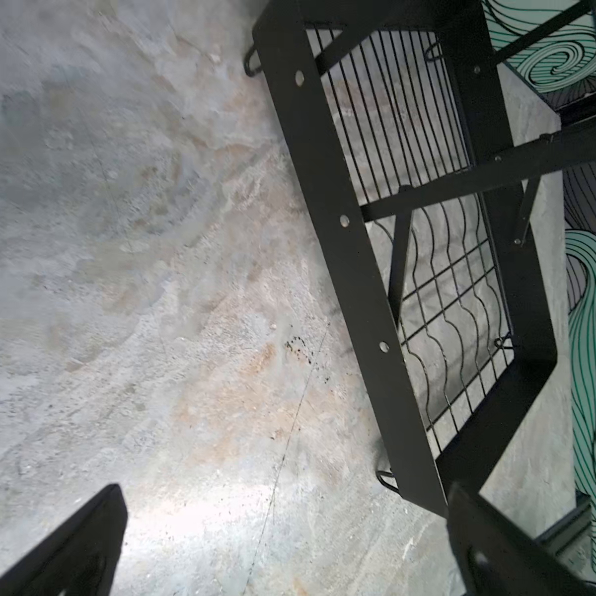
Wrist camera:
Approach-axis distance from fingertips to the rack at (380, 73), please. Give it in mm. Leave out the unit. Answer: 358
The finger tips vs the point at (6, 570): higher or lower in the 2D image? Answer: higher
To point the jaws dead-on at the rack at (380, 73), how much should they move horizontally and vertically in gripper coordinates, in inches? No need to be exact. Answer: right 4, up 5
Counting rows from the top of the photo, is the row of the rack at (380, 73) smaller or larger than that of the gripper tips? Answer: smaller
